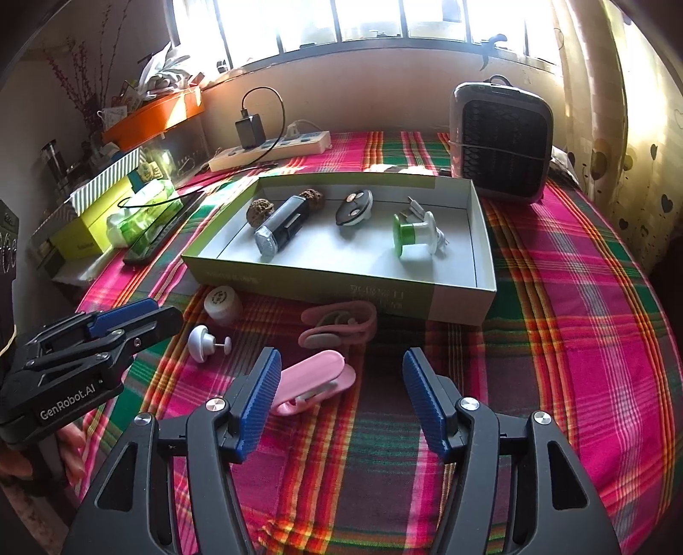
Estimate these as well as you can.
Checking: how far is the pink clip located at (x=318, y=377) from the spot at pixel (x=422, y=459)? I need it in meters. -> About 0.070 meters
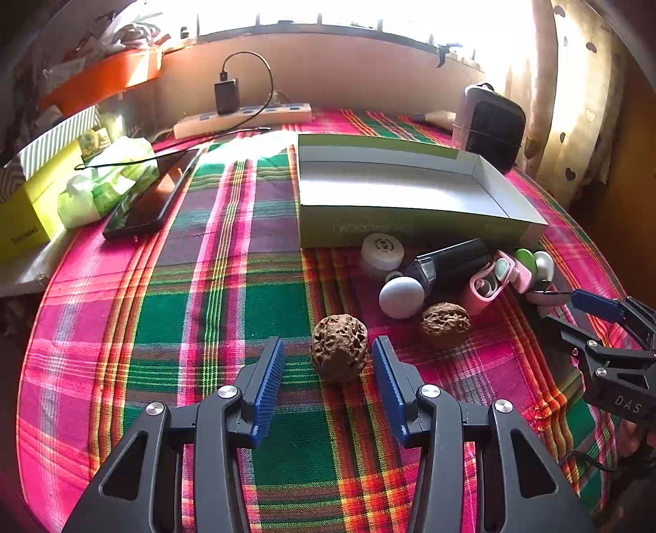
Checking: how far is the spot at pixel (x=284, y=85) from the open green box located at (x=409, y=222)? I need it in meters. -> About 0.509 meters
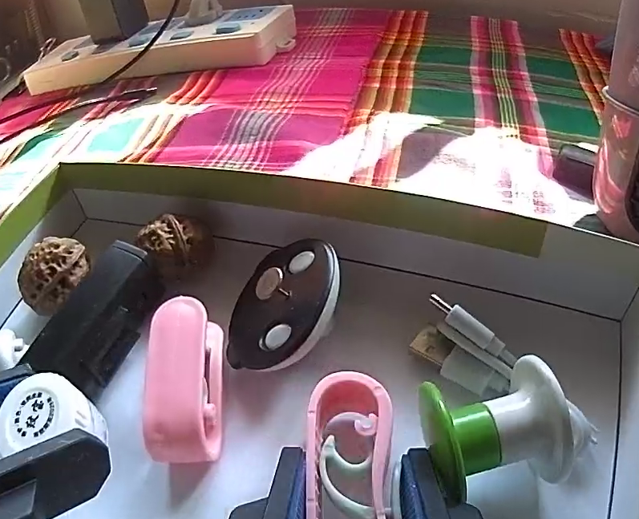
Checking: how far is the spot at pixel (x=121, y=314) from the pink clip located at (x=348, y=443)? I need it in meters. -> About 0.085 meters
